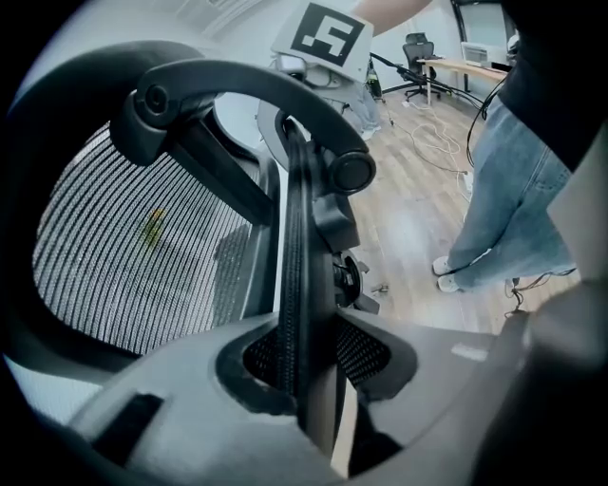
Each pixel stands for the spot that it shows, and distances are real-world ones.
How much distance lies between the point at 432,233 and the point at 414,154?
36.80 inches

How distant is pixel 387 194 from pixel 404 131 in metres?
1.11

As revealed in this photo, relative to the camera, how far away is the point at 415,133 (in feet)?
4.04

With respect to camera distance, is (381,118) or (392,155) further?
(381,118)

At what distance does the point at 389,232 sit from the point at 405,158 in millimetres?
902

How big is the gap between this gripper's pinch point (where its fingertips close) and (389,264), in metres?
1.02

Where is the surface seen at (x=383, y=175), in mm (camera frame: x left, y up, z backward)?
(-767, 674, -1264)

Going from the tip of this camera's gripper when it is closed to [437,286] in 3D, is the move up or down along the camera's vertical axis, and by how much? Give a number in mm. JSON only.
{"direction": "down", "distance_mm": 230}

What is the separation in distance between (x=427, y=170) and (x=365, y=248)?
3.221 feet

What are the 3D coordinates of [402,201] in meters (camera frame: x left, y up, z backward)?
(-0.807, 0.342, -1.058)

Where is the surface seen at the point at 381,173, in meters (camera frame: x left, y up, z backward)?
(-0.758, 0.702, -1.281)

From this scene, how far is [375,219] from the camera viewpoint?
1.13 metres

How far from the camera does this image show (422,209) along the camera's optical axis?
37.16 inches

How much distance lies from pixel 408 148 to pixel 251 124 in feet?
6.18

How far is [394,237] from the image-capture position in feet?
3.25

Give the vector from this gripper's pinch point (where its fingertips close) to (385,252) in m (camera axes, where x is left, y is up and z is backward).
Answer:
(-0.576, -0.021, -0.880)

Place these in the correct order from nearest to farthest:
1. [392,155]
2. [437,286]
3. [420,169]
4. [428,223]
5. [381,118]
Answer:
1. [437,286]
2. [428,223]
3. [420,169]
4. [392,155]
5. [381,118]

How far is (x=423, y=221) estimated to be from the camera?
2.984 feet

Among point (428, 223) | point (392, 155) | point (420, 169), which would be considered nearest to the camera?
point (428, 223)

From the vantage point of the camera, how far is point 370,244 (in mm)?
1076

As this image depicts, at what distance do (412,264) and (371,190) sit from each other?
779 millimetres

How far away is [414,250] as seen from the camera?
2.877ft

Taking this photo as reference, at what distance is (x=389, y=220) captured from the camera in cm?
106.0

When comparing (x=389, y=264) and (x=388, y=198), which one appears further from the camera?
(x=388, y=198)

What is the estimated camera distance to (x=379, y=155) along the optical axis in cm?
139.1

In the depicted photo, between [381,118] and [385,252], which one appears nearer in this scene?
[385,252]
